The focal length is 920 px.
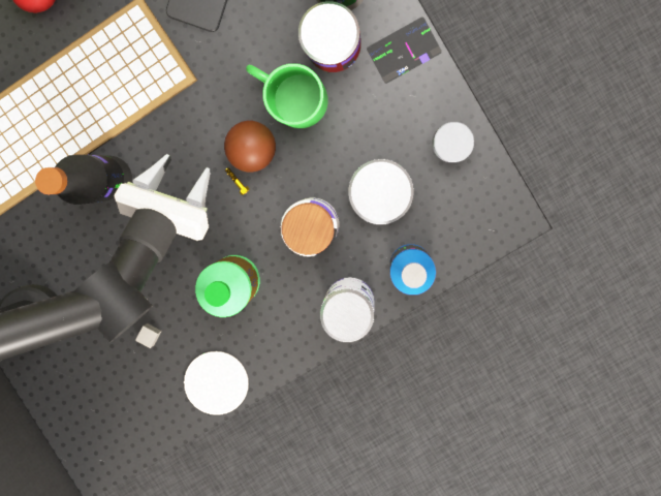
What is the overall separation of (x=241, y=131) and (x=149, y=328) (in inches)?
11.65

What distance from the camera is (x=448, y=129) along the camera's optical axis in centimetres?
117.0

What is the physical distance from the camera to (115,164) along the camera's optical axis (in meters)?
1.18

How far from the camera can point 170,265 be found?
1249 mm

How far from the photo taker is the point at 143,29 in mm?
1205

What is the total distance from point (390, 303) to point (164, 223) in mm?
336

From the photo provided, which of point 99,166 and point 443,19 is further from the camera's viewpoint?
point 443,19

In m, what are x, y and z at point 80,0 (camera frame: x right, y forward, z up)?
(-0.331, 1.223, 0.327)

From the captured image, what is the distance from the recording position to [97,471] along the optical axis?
1.28 metres

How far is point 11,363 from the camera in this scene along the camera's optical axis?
4.174ft

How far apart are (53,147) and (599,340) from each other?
120.5 cm

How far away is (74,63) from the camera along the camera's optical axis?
121.7 cm

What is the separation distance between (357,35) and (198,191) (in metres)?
0.27

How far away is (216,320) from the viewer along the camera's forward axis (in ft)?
4.11

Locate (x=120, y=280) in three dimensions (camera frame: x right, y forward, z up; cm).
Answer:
(-23.4, 102.7, -3.6)

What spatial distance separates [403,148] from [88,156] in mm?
403

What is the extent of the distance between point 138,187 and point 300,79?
10.38 inches

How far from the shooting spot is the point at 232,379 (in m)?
1.25

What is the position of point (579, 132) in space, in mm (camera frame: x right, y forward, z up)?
(515, 1877, 238)
